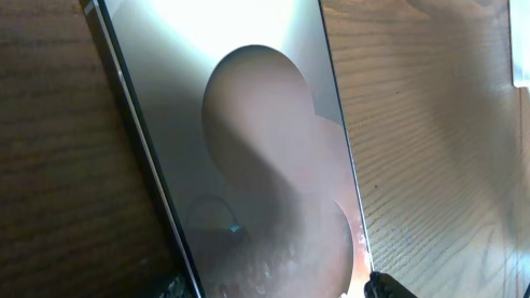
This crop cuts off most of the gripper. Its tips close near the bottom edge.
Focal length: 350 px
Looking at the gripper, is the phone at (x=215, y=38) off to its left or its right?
Left.
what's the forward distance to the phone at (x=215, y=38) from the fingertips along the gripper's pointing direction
~1.3 inches.
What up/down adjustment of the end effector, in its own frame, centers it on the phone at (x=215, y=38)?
2.4 inches up.
